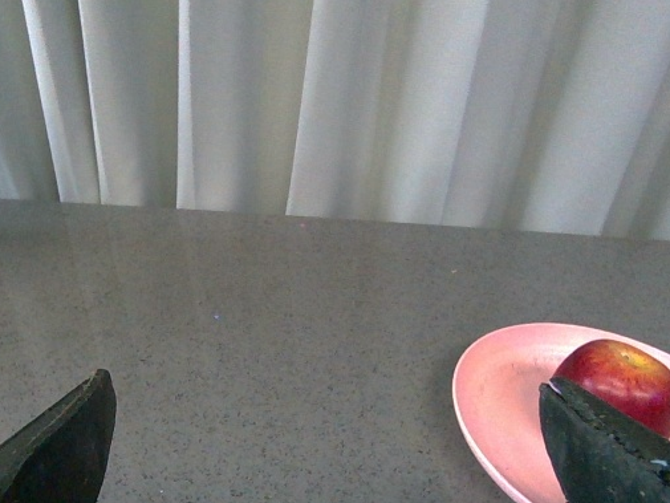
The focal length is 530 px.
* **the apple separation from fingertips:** 34.3 centimetres
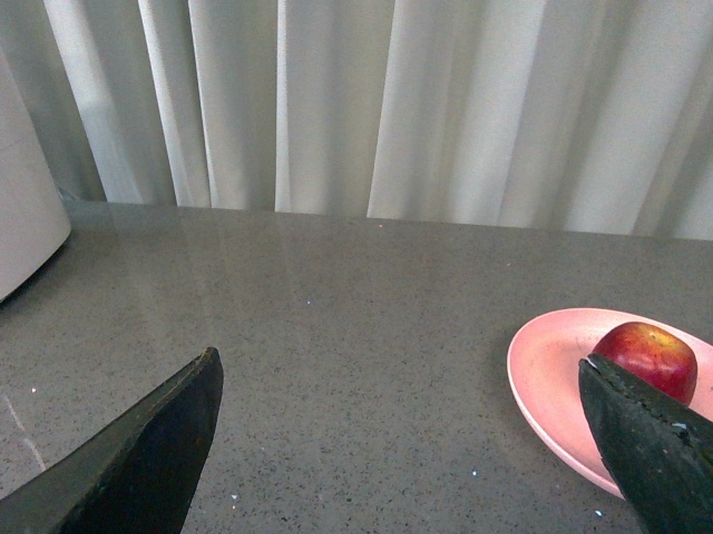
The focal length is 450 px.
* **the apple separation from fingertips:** 34.3 centimetres
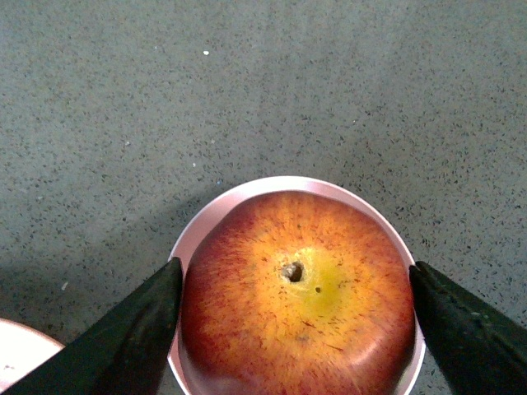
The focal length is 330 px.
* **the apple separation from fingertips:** 2.0 centimetres
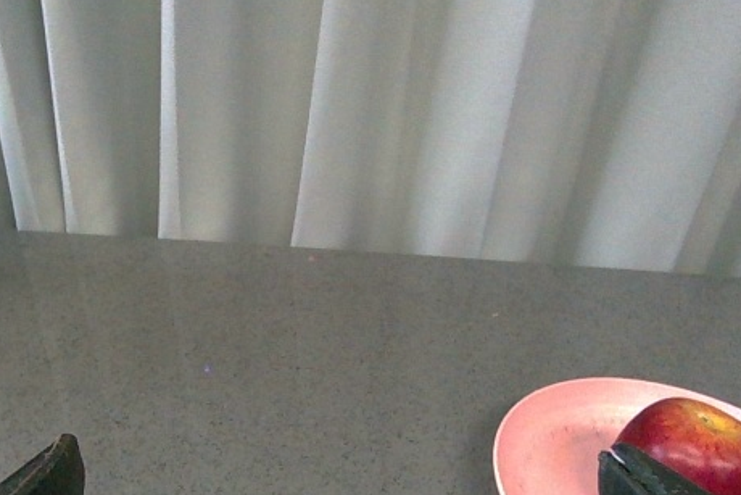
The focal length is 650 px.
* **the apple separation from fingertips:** 34.3 centimetres
